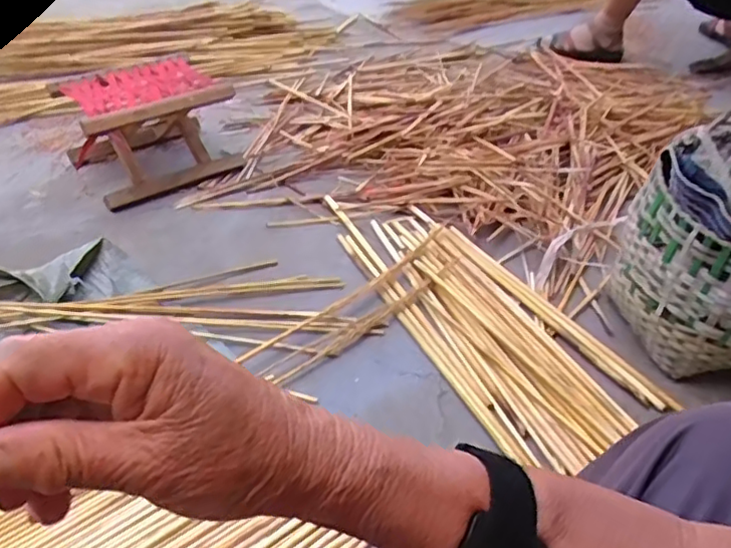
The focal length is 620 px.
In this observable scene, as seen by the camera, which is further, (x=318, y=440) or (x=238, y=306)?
(x=238, y=306)

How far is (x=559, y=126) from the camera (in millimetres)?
1380

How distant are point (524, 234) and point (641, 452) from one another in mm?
715

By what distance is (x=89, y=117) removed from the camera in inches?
42.18

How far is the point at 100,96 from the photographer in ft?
3.715

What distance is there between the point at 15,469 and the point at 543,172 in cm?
114.2

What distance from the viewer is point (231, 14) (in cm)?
181.0

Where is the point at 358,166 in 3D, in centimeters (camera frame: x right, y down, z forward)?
(-1.3, -22.2, 127.4)

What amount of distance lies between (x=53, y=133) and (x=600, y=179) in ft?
3.933

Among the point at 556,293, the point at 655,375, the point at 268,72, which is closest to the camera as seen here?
the point at 655,375

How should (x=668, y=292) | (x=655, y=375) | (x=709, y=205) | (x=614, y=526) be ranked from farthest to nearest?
(x=655, y=375)
(x=668, y=292)
(x=709, y=205)
(x=614, y=526)

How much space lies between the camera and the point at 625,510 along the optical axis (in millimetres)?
256

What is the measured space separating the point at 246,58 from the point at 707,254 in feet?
4.479

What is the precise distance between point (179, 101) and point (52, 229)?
0.319 m

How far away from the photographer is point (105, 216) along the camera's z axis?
44.88 inches

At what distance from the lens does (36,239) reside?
107.4 centimetres

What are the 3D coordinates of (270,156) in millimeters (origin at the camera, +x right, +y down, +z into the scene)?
(-199, -248, 1302)

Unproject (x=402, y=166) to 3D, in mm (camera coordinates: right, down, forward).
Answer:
(74, -217, 1245)

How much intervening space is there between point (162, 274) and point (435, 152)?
0.584 m

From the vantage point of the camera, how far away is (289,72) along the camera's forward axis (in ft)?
5.605

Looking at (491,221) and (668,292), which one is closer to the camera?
(668,292)

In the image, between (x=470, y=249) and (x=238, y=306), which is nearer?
(x=238, y=306)

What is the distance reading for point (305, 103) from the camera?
1496 millimetres
